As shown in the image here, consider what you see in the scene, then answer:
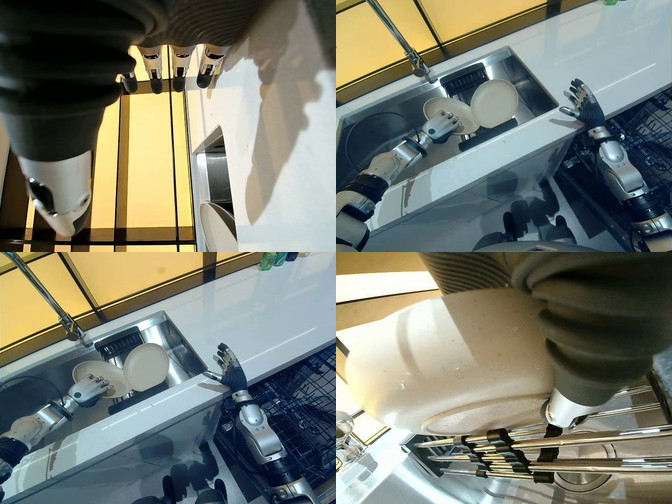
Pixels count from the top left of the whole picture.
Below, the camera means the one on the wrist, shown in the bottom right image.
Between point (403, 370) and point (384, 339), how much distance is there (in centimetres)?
1.8

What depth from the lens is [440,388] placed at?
3.45 inches

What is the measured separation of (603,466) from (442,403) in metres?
0.138

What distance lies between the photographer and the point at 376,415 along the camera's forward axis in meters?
0.105

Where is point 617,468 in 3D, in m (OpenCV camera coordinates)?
(0.088, 0.066, 0.134)

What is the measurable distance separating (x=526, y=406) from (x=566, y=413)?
2.7cm

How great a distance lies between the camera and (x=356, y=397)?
0.336ft

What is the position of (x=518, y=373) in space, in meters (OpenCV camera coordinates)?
(0.005, -0.007, 0.084)

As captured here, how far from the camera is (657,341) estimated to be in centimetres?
5.0

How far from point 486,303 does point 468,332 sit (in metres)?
0.015

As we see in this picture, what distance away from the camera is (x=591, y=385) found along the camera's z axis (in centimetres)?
6.7

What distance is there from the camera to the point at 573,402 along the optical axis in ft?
0.278

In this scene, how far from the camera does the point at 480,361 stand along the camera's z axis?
3.16 inches

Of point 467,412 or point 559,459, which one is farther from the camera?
point 559,459

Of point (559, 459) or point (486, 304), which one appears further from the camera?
point (559, 459)

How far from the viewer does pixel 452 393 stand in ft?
0.293

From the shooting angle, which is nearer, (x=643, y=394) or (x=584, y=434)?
(x=584, y=434)
